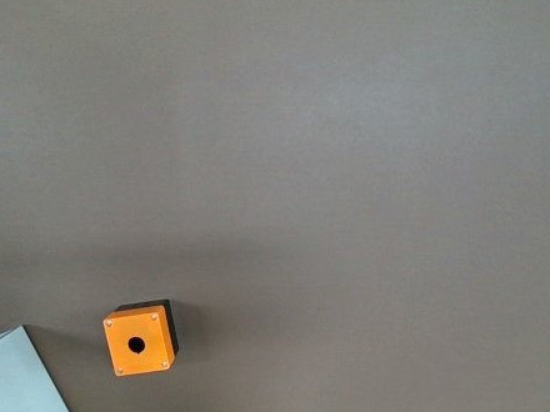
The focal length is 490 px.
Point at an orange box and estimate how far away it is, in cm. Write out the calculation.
Pixel: (141, 331)
Edge pixels: (108, 344), (174, 332)
Apparent size = √((174 - 108)² + (344 - 332)²) = 67 px
True size ≈ 8.4 cm
Distance from the camera = focal length × true size / apparent size = 490 × 8.4 / 67 = 61.4 cm
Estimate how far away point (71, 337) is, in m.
0.68
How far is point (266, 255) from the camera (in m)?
0.65
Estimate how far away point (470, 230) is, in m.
0.63
